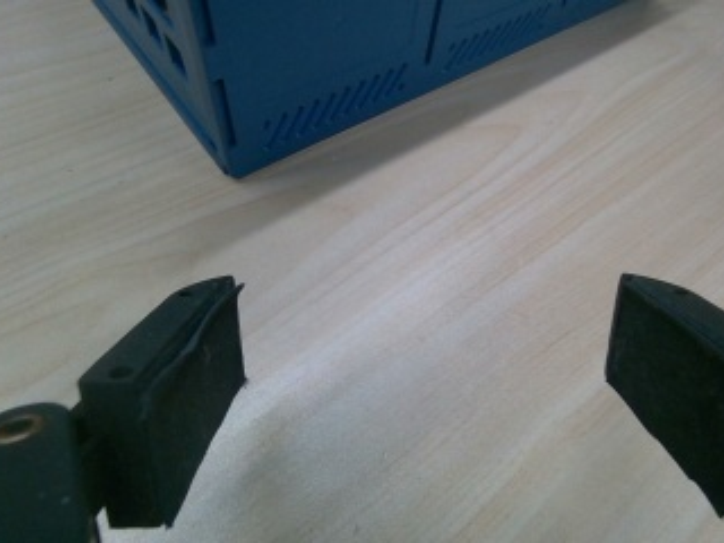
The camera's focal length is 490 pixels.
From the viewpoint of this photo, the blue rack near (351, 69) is 163 mm away.
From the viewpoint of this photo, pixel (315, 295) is 151 mm away.
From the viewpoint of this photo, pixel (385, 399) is 136 mm away.
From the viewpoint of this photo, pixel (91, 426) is 65 mm away.
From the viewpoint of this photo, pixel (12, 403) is 129 mm away.
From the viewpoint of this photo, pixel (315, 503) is 122 mm away.
